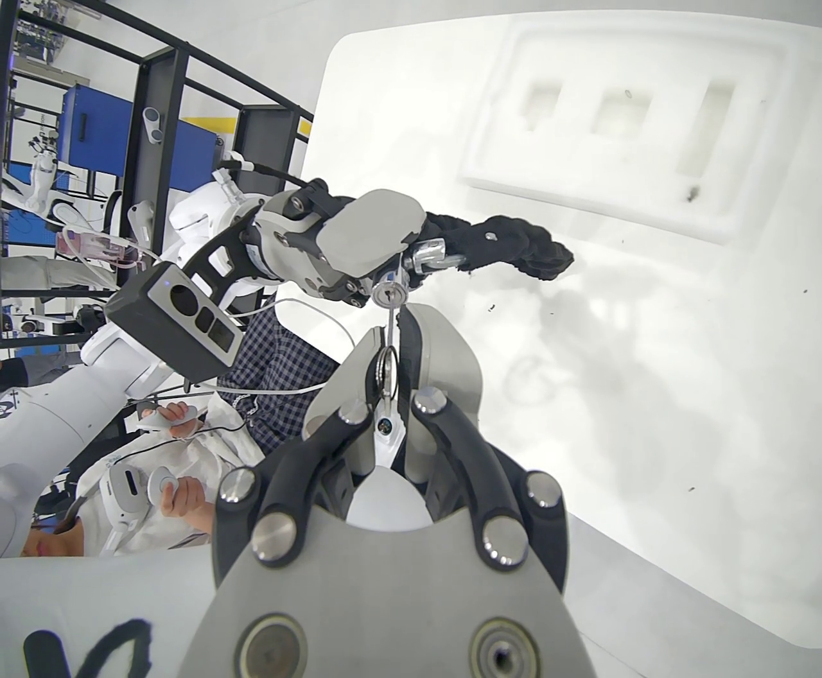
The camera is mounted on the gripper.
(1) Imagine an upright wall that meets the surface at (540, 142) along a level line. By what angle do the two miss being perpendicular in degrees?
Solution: 1°.
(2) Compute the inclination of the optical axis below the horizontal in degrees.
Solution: 57°.
